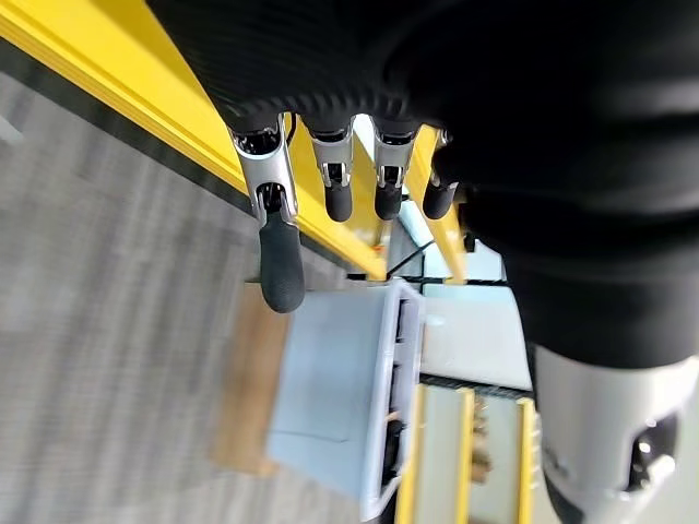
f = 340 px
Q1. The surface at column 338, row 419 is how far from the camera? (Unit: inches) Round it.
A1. 24 in or so.

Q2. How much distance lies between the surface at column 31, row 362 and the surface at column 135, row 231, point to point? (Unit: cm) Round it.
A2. The distance is about 23 cm.

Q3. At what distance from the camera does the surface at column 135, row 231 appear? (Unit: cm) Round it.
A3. 55 cm from the camera.

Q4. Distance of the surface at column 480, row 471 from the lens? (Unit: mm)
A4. It's about 1645 mm away.

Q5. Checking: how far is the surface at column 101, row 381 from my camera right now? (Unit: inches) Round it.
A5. It's roughly 20 in from the lens.

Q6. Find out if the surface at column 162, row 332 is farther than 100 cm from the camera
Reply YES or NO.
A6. NO

